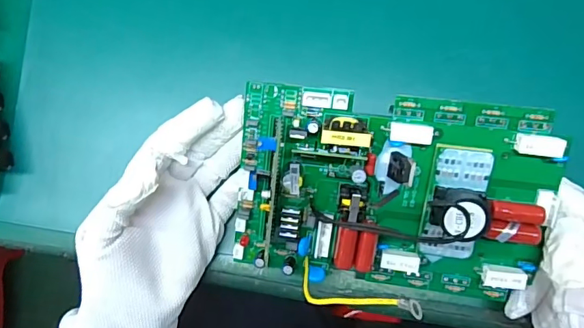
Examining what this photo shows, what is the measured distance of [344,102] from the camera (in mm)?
272

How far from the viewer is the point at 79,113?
0.336 m

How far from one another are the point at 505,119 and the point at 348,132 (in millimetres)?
87

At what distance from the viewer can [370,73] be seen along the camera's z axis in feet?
1.127

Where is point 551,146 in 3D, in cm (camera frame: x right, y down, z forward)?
(13.6, -0.9, 26.6)

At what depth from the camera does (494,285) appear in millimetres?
290

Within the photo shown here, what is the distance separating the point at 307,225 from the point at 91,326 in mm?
148

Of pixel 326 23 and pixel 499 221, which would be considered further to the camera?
pixel 326 23

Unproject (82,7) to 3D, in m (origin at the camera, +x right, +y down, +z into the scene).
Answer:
(-0.154, -0.115, 0.341)

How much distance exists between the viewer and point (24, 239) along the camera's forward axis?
33.2 cm

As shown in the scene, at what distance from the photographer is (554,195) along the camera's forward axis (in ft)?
0.906

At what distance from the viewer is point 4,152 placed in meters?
0.325

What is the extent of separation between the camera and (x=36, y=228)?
332 millimetres

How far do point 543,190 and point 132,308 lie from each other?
0.818ft

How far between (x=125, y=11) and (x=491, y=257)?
0.300 m

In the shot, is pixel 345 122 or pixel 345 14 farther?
pixel 345 14

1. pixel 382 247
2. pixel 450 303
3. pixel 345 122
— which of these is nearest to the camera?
pixel 345 122

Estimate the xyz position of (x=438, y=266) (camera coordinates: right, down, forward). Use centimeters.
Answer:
(8.8, 6.3, 29.7)

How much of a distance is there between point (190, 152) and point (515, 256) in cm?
20.4

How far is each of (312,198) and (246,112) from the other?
0.215 ft

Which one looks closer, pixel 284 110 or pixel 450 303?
pixel 284 110

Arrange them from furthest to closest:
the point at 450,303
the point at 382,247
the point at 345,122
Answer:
the point at 450,303 → the point at 382,247 → the point at 345,122

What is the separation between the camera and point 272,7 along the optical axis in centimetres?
35.4
